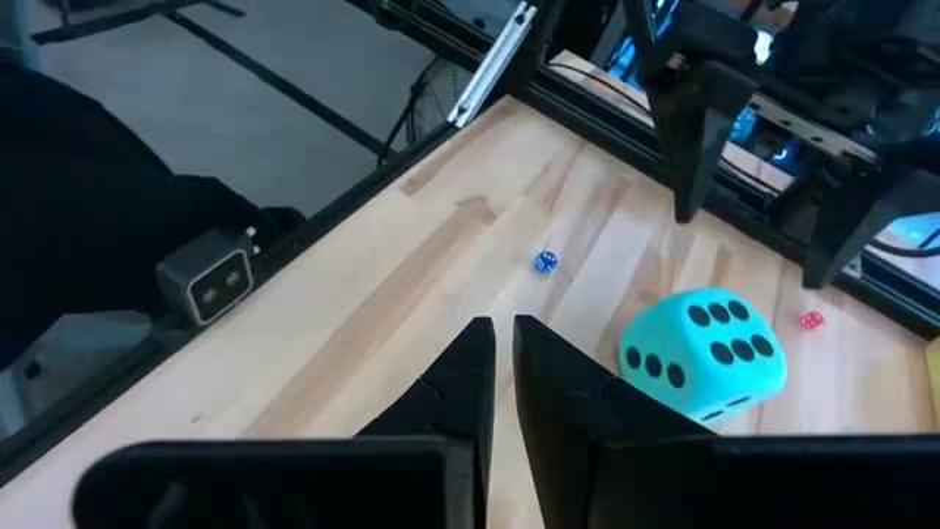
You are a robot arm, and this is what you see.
A cursor meant for the small blue ball seen at [547, 262] was placed on the teal die seen at [702, 360] by mistake. Which direction, as seen in this photo, corrects it: right or left?
1: left 2: right
-> 1
Measuring in pixels up from the bottom edge of the photo, is the teal die seen at [702, 360] at a greater height than the small blue ball seen at [547, 262]?
1: yes 2: no
-> 2
If the teal die seen at [702, 360] tows the small blue ball seen at [547, 262] behind it, which way is the pair heading in the image, left or right?
1: right 2: left
-> 1
Turn the image a quarter turn anticlockwise: which of the small blue ball seen at [547, 262] or the teal die seen at [702, 360] is then nearer the right-hand edge?
1: the small blue ball 2: the teal die
-> 2
